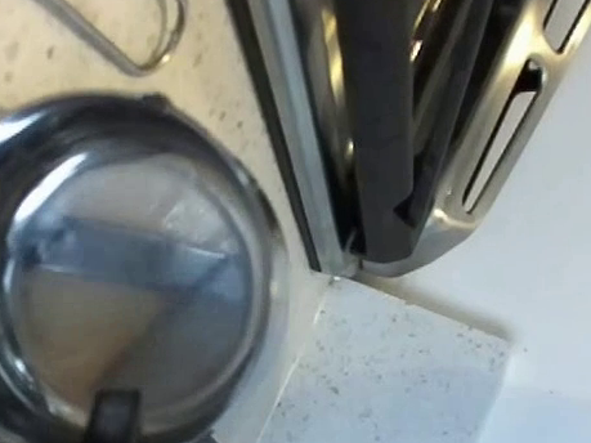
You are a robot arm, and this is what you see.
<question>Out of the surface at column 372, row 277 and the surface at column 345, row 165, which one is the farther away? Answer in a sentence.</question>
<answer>The surface at column 372, row 277 is the farther one.</answer>
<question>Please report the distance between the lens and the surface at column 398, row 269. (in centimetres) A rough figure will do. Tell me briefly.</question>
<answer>About 50 cm from the camera.</answer>
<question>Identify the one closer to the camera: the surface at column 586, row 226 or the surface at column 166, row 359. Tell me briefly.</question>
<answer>Should be the surface at column 166, row 359.</answer>
